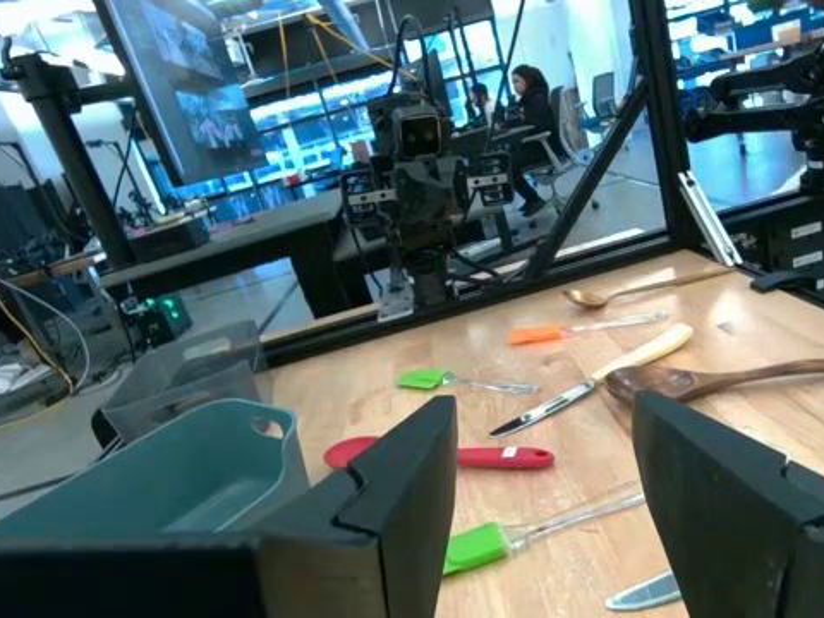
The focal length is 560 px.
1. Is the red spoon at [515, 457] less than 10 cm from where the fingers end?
No
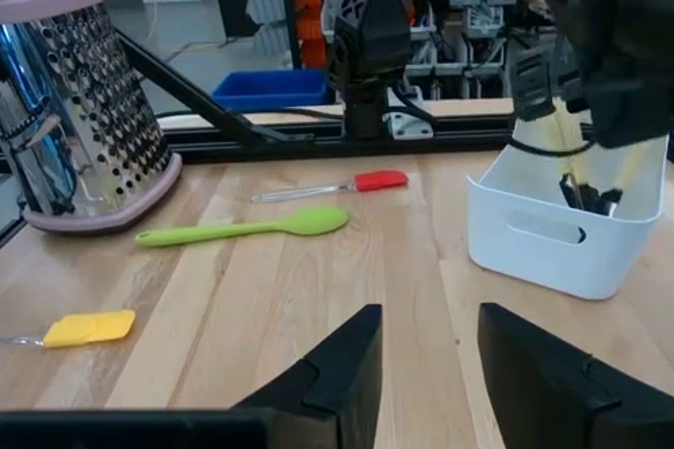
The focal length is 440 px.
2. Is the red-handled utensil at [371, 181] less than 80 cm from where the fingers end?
Yes
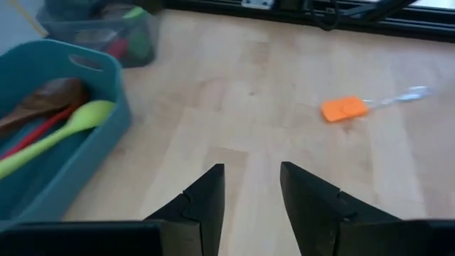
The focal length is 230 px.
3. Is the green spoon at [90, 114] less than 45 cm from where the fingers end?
Yes
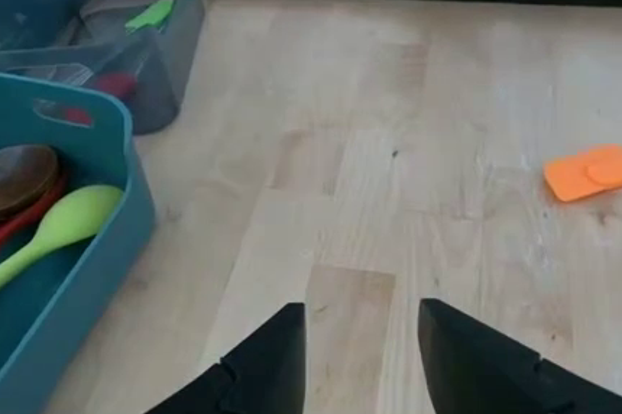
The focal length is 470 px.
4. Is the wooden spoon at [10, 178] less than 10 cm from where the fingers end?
No
